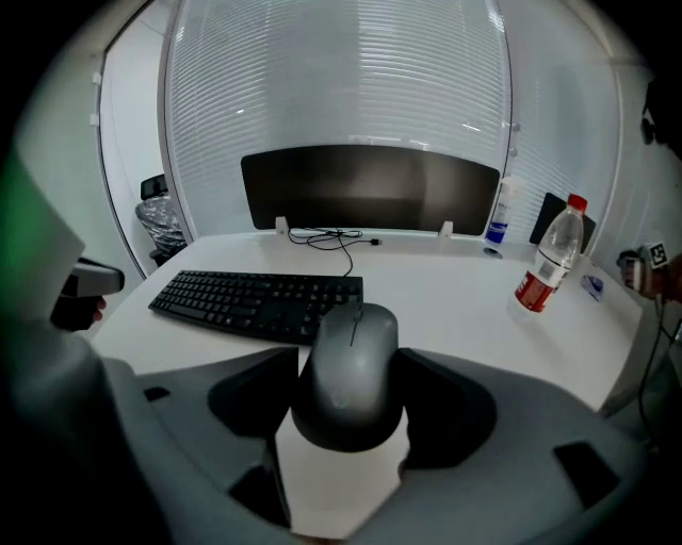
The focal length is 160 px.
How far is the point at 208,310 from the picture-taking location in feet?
0.70

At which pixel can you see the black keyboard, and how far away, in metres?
(257, 303), 0.226 metres

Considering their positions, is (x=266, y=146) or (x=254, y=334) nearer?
(x=254, y=334)

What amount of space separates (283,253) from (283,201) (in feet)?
0.58

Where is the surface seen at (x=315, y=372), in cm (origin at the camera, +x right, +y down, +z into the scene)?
(-1.7, 5.6, 8.0)

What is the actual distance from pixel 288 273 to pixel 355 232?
0.825 feet

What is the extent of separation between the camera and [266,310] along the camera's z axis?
8.70 inches

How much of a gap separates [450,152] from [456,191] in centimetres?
12.0

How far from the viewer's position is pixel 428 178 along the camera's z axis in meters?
0.39

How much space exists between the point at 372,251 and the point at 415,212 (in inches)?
7.87

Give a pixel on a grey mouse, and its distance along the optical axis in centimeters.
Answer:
(352, 363), 7.9 centimeters

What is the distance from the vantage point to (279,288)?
0.828ft

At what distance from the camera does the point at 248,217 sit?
51.2cm

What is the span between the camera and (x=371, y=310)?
0.374 feet

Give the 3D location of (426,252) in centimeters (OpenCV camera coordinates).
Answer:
(21.3, -4.8, 39.4)

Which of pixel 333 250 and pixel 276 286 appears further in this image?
pixel 333 250

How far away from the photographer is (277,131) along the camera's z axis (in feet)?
1.20

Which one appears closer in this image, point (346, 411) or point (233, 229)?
point (346, 411)

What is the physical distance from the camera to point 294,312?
0.719 feet
